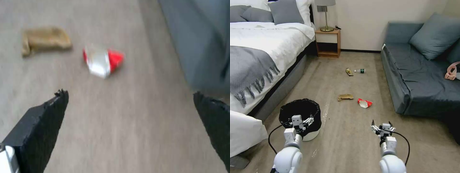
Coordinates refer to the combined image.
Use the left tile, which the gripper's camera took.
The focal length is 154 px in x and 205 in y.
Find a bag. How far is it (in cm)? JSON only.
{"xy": [45, 39], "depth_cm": 57.5}
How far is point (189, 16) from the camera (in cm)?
54.8
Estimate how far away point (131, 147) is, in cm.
41.1
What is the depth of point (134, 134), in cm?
43.2
